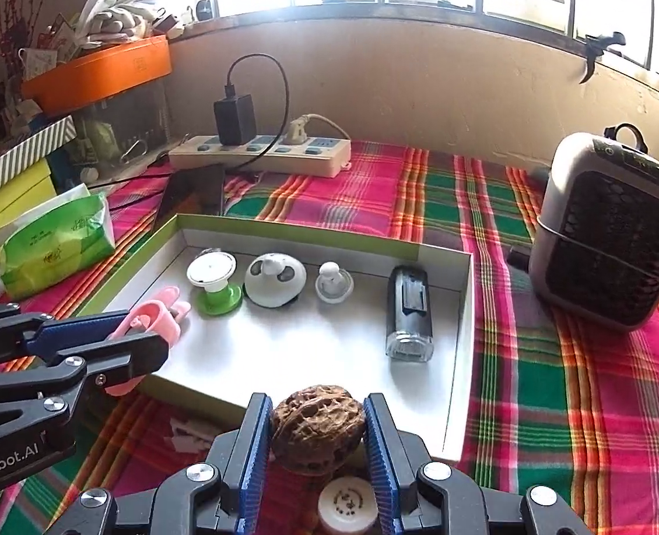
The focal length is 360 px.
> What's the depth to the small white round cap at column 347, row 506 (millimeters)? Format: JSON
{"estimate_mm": 127}
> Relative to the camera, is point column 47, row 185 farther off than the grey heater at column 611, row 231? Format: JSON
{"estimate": true}
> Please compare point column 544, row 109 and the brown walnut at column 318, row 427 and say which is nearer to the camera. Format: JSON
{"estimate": "brown walnut at column 318, row 427"}
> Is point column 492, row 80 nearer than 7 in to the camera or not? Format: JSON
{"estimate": false}
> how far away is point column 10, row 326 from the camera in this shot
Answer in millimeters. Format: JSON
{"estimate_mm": 111}
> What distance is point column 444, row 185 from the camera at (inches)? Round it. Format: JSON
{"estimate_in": 16}
